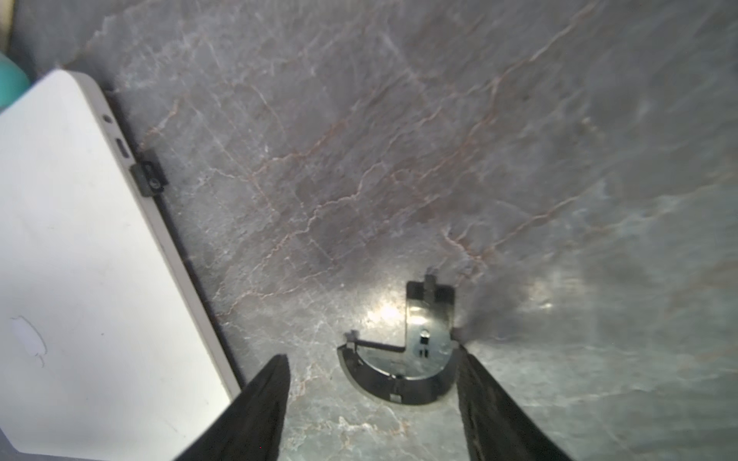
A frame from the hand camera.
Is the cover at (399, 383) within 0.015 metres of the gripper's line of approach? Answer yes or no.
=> No
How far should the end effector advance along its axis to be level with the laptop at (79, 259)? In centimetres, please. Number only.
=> 5.3
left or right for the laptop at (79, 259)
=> left
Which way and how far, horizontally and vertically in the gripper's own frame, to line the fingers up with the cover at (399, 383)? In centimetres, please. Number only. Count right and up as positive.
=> (1.2, -2.6)
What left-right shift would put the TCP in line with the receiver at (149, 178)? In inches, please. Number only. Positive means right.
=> -4.1
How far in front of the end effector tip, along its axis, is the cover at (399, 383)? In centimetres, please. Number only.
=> 1.3
